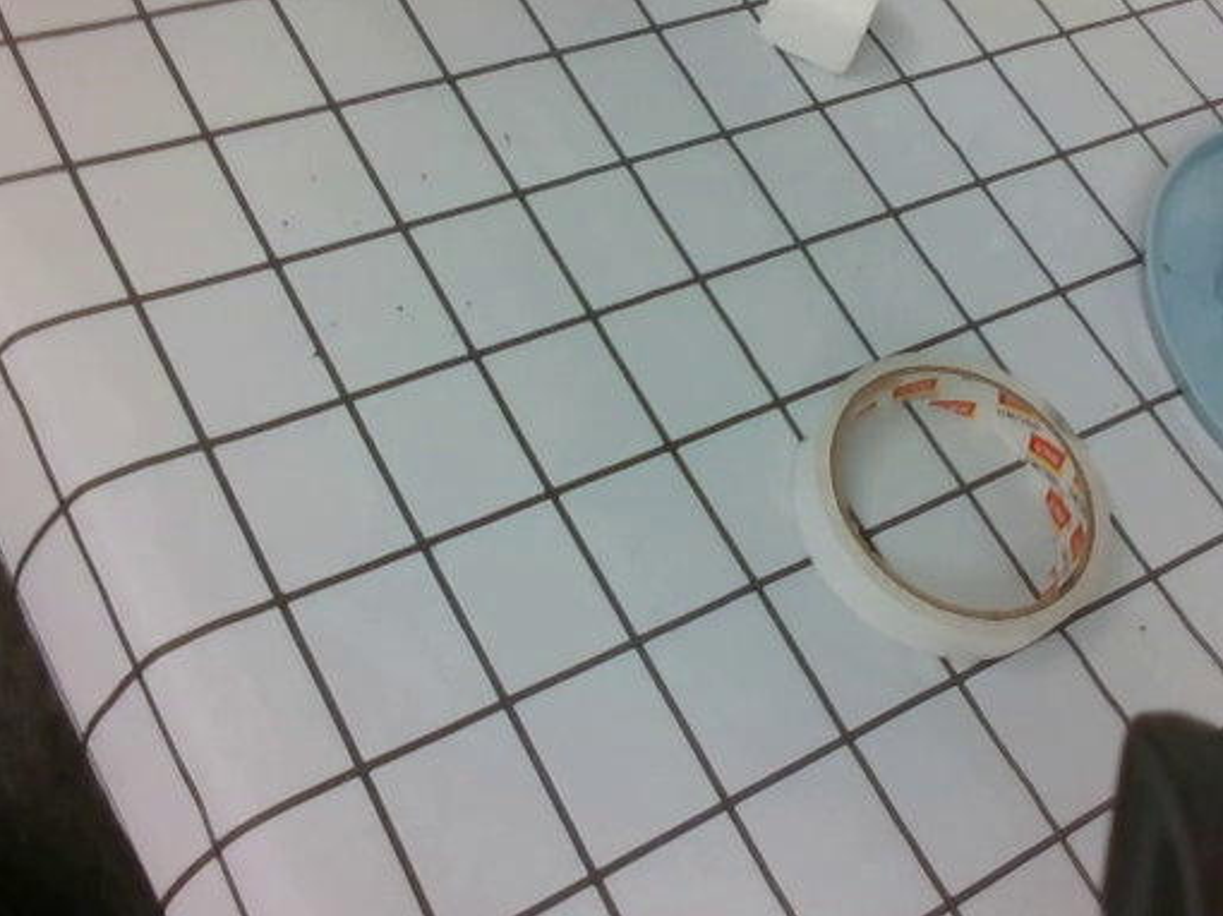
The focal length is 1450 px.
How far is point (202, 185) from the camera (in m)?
0.429
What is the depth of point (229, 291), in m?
0.415
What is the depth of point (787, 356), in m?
0.456
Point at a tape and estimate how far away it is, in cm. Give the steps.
Pixel: (955, 504)
Endpoints: (847, 379), (1049, 632)
Size in pixels = √((1049 - 847)² + (632 - 379)²) = 324 px
Actual size ≈ 9.4 cm
Distance from the camera = focal length · actual size / size in pixels = 1450 · 9.4 / 324 = 42.1 cm
